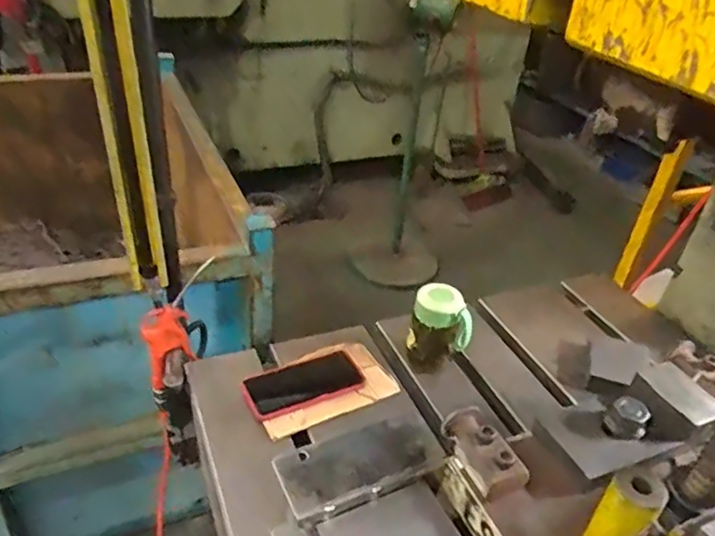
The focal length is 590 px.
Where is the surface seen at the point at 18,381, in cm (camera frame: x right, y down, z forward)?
(-65.9, 22.1, 113.1)

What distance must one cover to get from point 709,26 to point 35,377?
1.24 metres

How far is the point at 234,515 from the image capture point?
30.45 inches

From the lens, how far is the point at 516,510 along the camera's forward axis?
0.58 meters

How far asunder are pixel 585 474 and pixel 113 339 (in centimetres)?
88.2

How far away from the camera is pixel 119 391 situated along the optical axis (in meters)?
1.21

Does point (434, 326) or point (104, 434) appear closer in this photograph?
point (434, 326)

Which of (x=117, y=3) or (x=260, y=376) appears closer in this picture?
(x=117, y=3)

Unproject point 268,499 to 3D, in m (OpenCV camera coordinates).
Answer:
(-0.120, 0.311, 0.788)

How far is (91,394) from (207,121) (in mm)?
1545

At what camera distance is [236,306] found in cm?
115.0

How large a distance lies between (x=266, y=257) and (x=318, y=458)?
1.915 ft

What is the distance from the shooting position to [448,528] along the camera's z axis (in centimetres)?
59.0

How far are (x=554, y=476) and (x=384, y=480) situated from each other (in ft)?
0.57

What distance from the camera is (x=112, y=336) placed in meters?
1.12

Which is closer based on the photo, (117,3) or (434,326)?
(117,3)

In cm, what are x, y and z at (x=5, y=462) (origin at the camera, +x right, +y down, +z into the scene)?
(-69.4, 38.4, 114.7)

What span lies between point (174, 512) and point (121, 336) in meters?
0.65

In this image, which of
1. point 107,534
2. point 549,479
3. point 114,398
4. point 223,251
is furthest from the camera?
point 107,534

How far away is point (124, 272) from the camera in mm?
989

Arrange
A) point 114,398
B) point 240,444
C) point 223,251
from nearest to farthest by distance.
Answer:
point 240,444 → point 223,251 → point 114,398

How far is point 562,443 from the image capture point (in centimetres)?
60.3

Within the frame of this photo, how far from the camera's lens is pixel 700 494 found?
0.53 m
